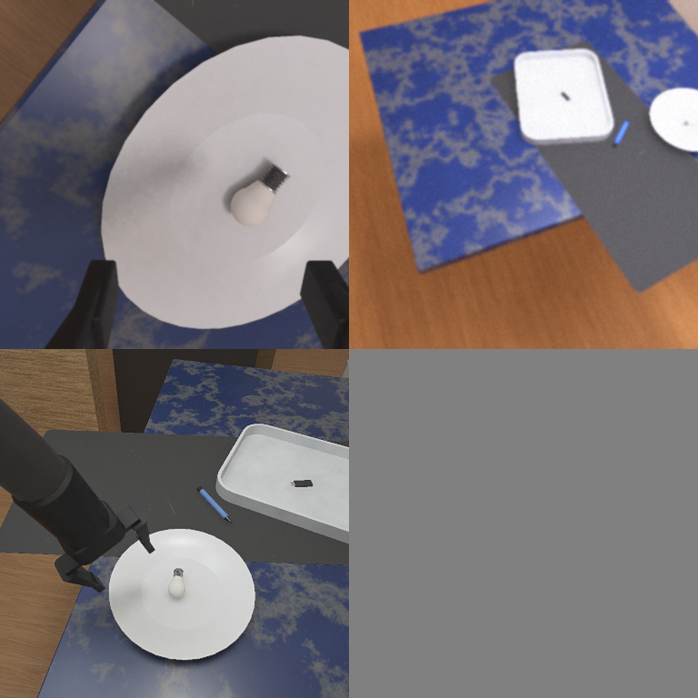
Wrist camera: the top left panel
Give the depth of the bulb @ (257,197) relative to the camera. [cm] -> 18.9 cm
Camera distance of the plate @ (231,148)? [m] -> 0.191 m
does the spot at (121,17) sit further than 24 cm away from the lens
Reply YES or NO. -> NO
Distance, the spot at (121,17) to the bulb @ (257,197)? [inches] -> 4.7 in
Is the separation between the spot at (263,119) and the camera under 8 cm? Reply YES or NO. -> NO
